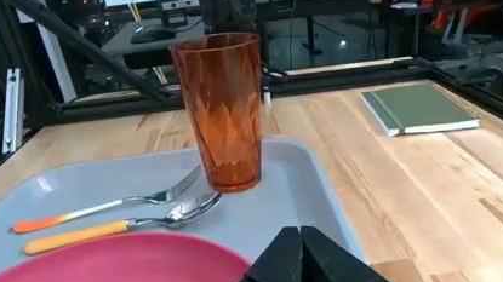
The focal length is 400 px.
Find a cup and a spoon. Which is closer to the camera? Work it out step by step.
Cup: pixel (216, 59), depth ≈ 35.6 cm
Spoon: pixel (192, 208), depth ≈ 40.8 cm
Comparison: 35.6 < 40.8
Answer: cup
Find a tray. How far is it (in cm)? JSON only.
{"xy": [291, 200], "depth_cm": 41.4}
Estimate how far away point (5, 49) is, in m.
0.636
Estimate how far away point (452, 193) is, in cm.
40.0
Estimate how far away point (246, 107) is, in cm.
39.1
